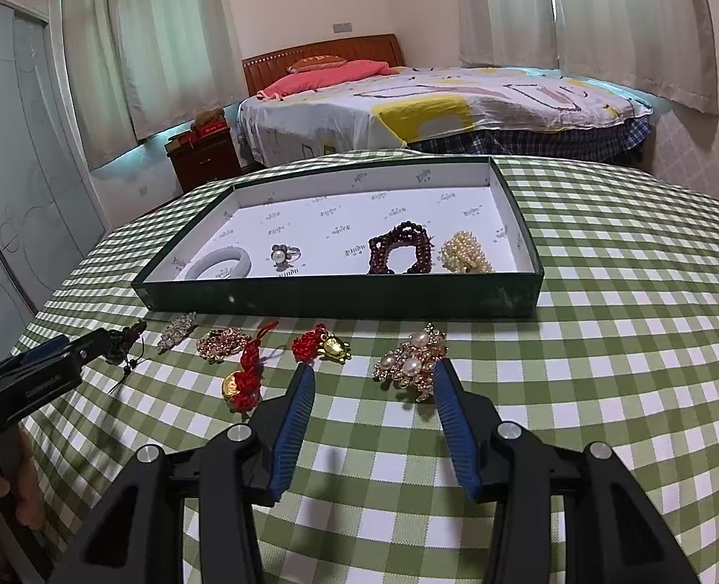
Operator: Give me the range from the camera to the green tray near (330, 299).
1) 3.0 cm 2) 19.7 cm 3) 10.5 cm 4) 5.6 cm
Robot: 2) 19.7 cm
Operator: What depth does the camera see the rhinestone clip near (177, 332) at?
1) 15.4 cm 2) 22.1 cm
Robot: 2) 22.1 cm
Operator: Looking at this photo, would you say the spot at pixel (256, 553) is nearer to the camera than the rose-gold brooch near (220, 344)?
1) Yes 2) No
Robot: 1) Yes
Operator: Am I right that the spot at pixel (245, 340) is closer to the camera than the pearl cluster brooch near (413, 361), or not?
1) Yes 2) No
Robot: 2) No
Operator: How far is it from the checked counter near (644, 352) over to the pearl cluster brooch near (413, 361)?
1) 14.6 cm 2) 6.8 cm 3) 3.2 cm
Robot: 1) 14.6 cm
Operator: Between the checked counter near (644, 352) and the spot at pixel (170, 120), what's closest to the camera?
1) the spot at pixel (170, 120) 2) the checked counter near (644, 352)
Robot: 2) the checked counter near (644, 352)
